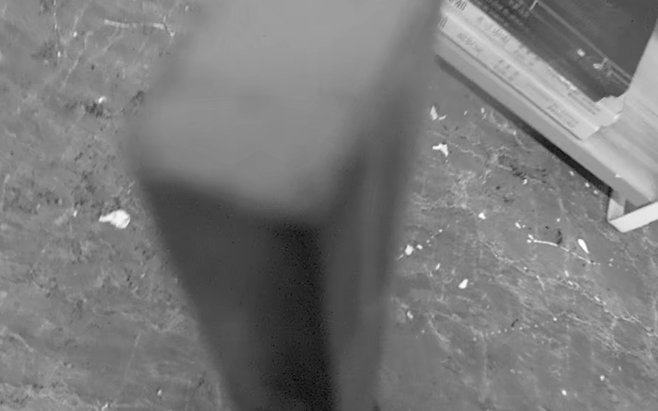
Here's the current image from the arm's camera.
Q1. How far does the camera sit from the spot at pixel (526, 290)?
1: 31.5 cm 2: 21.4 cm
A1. 1

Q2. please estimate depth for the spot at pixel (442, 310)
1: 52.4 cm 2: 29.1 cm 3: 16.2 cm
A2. 2

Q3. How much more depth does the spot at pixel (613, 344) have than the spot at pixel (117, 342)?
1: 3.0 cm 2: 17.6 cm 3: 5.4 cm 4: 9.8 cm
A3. 4

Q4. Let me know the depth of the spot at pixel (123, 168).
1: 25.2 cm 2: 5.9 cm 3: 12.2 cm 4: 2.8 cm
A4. 1

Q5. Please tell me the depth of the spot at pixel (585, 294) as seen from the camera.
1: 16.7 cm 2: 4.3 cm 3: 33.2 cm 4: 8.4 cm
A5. 3

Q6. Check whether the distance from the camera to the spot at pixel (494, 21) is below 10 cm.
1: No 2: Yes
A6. 1

